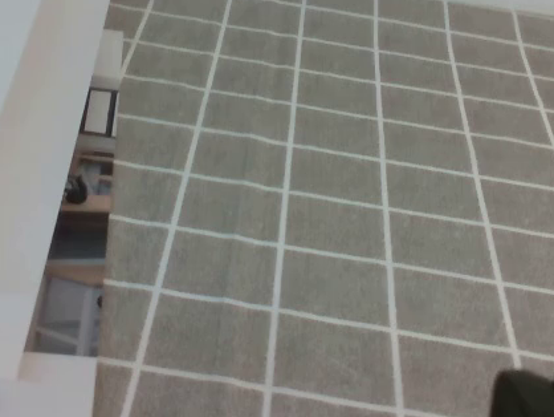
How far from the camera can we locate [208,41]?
0.477 metres

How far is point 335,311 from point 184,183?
96mm

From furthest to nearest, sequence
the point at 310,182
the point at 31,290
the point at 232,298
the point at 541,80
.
the point at 541,80 → the point at 310,182 → the point at 232,298 → the point at 31,290

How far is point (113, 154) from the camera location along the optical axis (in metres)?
0.372

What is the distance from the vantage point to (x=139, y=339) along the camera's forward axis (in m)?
0.298

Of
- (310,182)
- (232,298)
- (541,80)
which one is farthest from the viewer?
(541,80)

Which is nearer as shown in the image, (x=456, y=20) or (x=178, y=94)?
(x=178, y=94)

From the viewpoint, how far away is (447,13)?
0.556 m

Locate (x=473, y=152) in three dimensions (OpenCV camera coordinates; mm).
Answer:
(104, -30, 436)

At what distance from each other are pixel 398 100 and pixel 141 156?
16.0 cm

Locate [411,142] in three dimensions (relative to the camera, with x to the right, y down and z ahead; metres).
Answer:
(0.071, -0.035, 0.432)

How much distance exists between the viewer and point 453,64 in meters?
0.505

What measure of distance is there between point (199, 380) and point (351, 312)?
7.4cm

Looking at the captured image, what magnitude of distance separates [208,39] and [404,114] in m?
0.125

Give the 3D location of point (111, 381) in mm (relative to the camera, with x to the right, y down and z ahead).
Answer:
(-58, 61, 281)

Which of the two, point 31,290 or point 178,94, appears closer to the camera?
point 31,290

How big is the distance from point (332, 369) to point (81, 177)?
0.460 feet

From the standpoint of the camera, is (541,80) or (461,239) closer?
(461,239)

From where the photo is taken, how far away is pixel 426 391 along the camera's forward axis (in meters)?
0.307

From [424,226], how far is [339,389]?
0.111 metres

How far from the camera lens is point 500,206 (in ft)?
1.324

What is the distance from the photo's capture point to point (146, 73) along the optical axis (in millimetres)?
439

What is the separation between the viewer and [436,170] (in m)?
0.416
